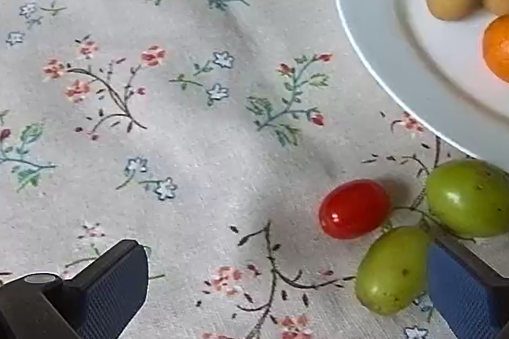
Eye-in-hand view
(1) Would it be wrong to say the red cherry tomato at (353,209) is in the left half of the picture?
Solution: yes
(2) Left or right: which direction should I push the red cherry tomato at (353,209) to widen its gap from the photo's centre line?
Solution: right
